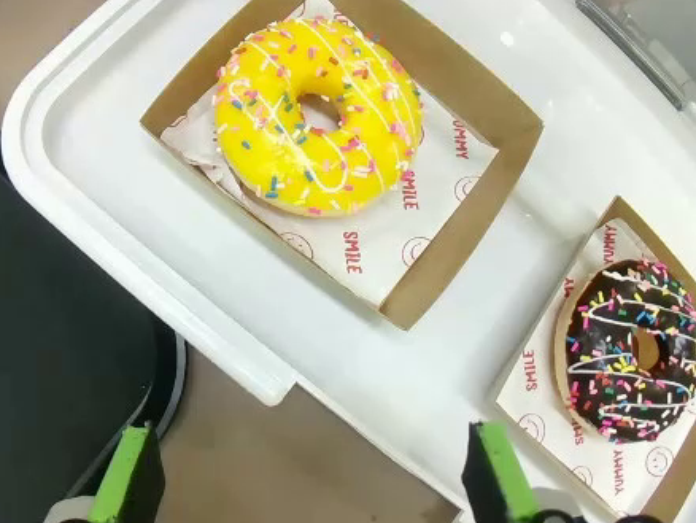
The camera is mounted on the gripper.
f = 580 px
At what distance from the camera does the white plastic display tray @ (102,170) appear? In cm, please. 23.6 centimeters
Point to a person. The camera can't see the person from here.
